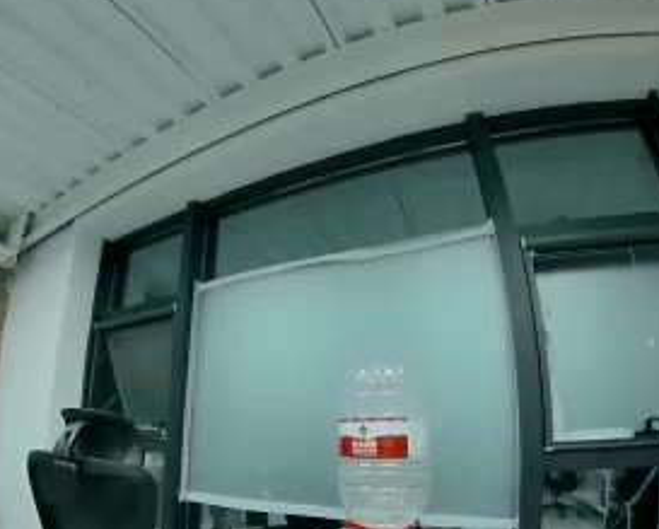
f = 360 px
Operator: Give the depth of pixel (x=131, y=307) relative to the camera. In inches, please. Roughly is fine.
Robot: 83 in, roughly.
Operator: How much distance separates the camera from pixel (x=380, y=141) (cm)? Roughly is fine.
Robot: 190 cm.
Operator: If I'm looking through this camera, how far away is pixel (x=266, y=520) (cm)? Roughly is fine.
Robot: Somewhere near 146 cm.
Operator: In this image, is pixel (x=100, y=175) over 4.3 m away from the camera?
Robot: No
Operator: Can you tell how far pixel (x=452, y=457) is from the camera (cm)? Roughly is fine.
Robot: I'd estimate 126 cm.
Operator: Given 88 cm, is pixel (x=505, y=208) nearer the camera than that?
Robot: No
